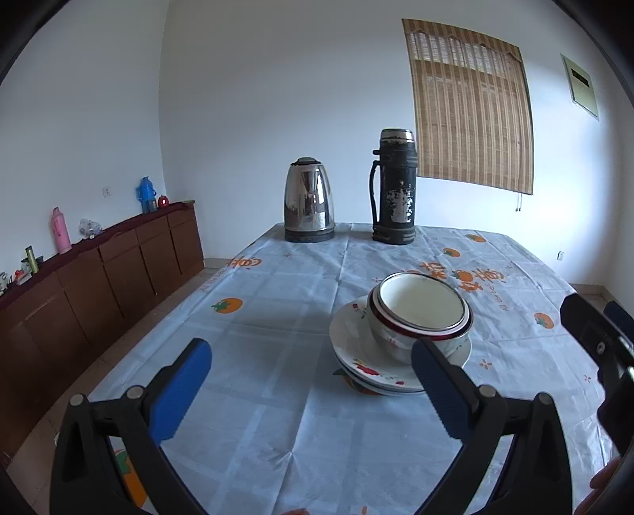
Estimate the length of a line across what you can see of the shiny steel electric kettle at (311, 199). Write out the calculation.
Real size ≈ 14.3 cm
Opposite edges: (284, 199), (331, 199)
Size in the image = 331 - 284 = 47 px
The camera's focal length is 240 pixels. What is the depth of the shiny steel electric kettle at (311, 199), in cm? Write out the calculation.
Depth = focal length * real size / size in the image = 240 * 14.3 / 47 = 73.0 cm
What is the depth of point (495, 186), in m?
1.52
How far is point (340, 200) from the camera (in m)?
1.95
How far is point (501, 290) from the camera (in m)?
0.40
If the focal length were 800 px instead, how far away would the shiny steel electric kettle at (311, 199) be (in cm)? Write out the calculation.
Depth = focal length * real size / size in the image = 800 * 14.3 / 47 = 243.4 cm
